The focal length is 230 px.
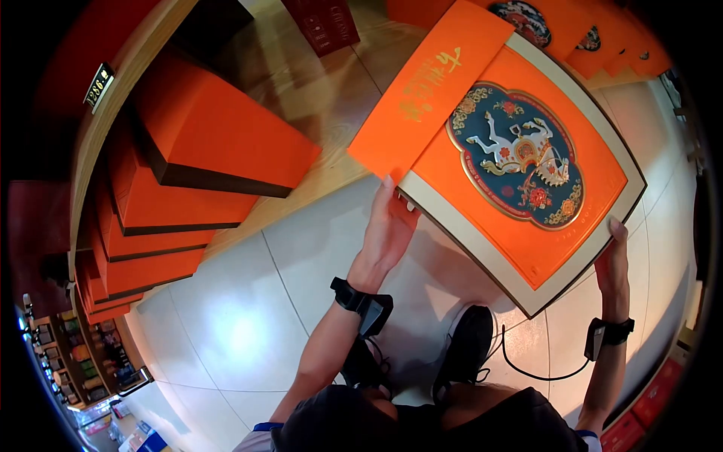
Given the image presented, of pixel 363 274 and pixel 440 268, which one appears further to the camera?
pixel 440 268

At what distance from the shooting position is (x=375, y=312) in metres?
0.307

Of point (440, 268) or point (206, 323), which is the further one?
point (206, 323)

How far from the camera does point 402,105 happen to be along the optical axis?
239 mm

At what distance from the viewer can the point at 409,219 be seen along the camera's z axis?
355 millimetres

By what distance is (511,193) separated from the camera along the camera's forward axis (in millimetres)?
219

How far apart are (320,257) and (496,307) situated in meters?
0.442

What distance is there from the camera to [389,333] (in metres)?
0.510

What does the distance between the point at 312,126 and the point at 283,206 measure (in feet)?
0.545

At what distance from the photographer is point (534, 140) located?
0.188 metres

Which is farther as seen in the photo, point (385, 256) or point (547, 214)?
point (385, 256)

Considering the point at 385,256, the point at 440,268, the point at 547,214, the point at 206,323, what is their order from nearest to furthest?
the point at 547,214 < the point at 385,256 < the point at 440,268 < the point at 206,323

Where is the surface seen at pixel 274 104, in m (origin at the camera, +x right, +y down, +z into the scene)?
(-0.185, -0.269, 0.430)

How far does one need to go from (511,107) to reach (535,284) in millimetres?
221

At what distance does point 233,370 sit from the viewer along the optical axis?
0.655 meters

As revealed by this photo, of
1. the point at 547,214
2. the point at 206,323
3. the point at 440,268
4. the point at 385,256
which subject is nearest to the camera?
the point at 547,214

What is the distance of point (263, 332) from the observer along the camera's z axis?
0.604m

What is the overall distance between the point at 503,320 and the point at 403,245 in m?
0.367

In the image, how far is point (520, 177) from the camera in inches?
8.28

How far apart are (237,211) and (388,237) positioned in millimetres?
300

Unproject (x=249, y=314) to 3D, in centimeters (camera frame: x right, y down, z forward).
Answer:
(-32.9, 25.8, 60.5)

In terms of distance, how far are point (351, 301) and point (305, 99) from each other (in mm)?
391

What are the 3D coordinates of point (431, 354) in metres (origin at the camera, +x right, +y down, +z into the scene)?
(0.179, 0.312, 0.490)
